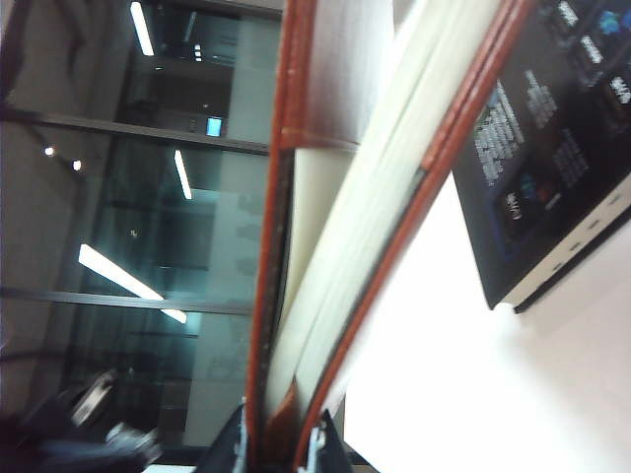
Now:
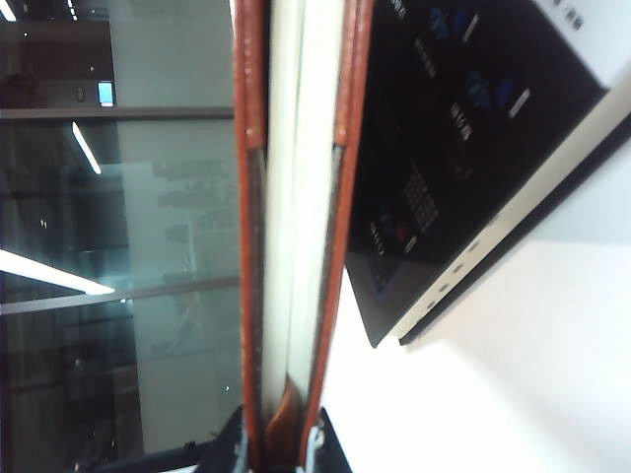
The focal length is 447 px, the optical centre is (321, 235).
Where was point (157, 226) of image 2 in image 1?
[231, 253]
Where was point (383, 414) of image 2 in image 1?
[478, 390]
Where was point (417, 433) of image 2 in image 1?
[519, 397]
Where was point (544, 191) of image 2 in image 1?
out of view
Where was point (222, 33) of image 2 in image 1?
hidden
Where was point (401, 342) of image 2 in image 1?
[516, 310]
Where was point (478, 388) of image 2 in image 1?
[598, 334]
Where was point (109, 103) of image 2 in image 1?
[215, 136]
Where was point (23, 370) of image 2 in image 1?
[82, 364]
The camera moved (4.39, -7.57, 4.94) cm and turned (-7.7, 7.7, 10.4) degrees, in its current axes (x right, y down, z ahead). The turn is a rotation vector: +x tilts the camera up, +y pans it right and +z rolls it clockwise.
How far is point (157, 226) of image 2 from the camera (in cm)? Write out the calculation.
In image 1: (231, 253)
Lens distortion: small
Without the rotation = (231, 253) rotated by (7.7, -7.7, -10.4) degrees = (166, 215)
Shift in y = 215 - 226 = -11 px
Pixels from centre = 215 - 235 = -20 px
Depth = (focal length × move down - pixels from centre × move ahead) / shift = (447 × (-7.57) - (-20) × 4.94) / (-11) = (-3383.79 - (-98.8)) / (-11) = -3284.99 / (-11) = 298.6 cm
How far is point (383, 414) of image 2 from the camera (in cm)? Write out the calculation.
In image 1: (478, 390)
Lens distortion: small
Without the rotation = (478, 390) rotated by (7.7, -7.7, -10.4) degrees = (428, 298)
Shift in y = 298 - 414 = -116 px
Pixels from centre = 298 - 235 = 63 px
Depth = (focal length × move down - pixels from centre × move ahead) / shift = (447 × (-7.57) - 63 × 4.94) / (-116) = (-3383.79 - 311.22) / (-116) = -3695.01 / (-116) = 31.9 cm
